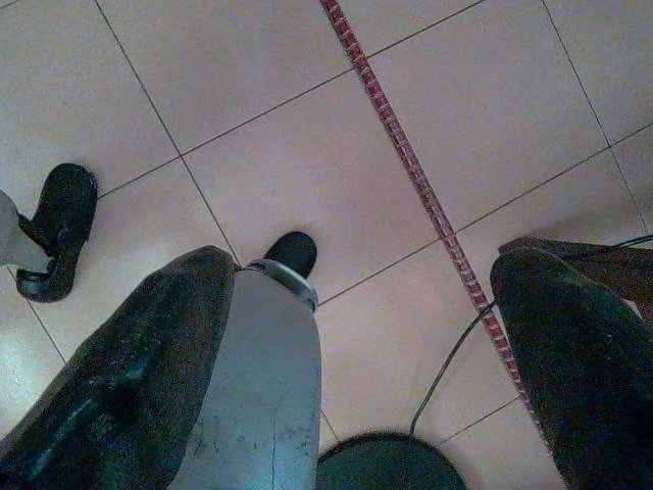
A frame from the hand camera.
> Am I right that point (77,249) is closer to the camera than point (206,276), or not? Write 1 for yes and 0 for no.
0
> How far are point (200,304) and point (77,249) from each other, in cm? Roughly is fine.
61 centimetres
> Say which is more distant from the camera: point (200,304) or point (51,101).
Point (51,101)
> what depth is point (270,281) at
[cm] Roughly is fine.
29 centimetres
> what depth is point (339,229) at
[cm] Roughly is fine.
62 centimetres
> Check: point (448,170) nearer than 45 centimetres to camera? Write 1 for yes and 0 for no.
0
